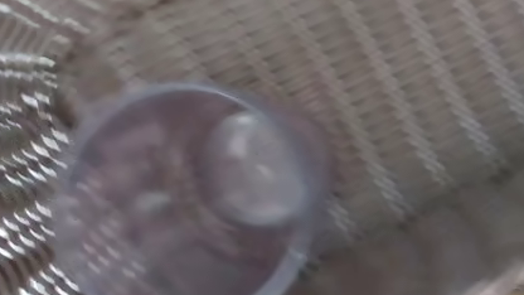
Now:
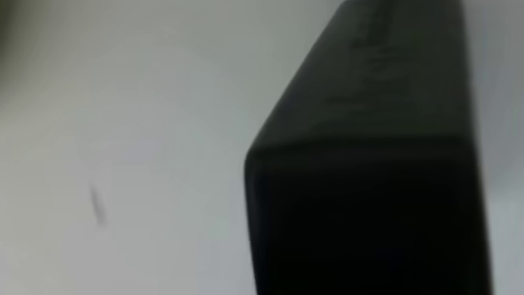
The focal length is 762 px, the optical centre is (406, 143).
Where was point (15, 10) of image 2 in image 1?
out of view
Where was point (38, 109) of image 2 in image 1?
out of view
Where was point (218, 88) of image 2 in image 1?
out of view
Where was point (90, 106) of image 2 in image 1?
out of view
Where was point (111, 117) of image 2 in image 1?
out of view
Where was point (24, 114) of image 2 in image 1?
out of view
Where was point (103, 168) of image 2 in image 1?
out of view
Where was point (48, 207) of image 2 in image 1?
out of view
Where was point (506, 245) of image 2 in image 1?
out of view
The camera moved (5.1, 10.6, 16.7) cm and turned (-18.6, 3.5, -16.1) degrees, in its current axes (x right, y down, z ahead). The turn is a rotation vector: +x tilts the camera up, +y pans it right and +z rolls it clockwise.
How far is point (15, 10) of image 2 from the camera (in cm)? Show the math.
In image 1: out of view, so can't triangulate
Estimated depth ≈ 19.4 cm
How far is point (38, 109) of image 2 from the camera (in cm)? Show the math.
In image 1: out of view, so can't triangulate
Estimated depth ≈ 20.4 cm
